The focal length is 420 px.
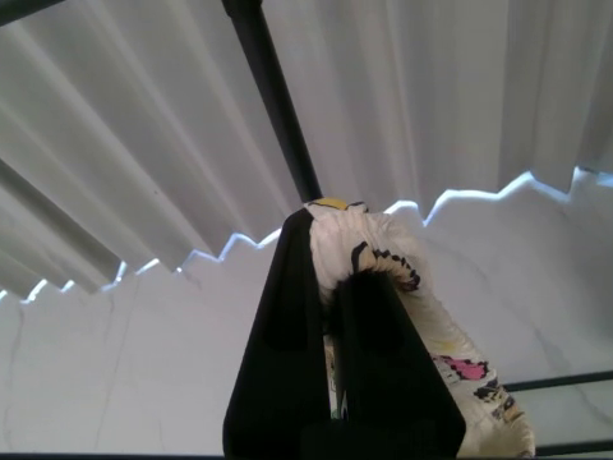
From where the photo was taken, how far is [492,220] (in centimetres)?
133.5

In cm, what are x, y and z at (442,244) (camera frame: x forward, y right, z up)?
(134.0, 42.9, -4.5)

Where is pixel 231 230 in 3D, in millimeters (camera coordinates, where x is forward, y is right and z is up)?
(1498, -269, -1)

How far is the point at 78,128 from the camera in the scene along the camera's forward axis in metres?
1.076

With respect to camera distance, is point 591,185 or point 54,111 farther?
point 591,185

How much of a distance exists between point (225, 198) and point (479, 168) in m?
0.781

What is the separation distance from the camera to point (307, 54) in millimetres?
946

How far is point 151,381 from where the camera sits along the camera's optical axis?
132.5 centimetres

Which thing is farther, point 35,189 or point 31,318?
point 31,318

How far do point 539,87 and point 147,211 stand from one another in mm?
1185

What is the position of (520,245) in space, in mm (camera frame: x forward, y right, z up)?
(1266, 633, -47)

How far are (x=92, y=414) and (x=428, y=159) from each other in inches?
52.00

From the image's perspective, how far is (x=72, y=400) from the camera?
1.357 metres

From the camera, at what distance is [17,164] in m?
1.160

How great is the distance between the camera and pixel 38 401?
1386 mm

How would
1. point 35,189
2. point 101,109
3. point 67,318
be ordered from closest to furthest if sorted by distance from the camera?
point 101,109, point 35,189, point 67,318

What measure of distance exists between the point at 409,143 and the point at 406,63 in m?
0.251

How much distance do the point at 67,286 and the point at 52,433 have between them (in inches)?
22.46

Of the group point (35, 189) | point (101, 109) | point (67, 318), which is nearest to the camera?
point (101, 109)

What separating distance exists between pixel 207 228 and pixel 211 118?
461 millimetres

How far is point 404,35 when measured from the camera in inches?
35.98

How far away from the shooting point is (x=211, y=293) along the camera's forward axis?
4.795ft
